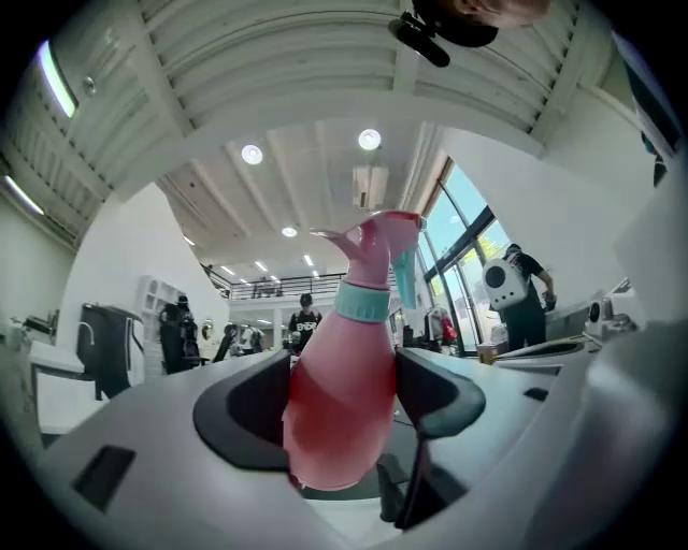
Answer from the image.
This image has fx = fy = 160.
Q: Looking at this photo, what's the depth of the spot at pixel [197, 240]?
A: It's roughly 21.5 feet from the lens.
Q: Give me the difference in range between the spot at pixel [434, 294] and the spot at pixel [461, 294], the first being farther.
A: Estimated 4.4 feet.
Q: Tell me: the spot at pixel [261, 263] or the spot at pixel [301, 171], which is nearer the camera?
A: The spot at pixel [301, 171], it seems.
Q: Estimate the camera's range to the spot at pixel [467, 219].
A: 10.2 feet from the camera.
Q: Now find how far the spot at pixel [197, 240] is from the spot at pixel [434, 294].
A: About 35.9 feet.
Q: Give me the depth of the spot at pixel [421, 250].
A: About 18.6 feet.
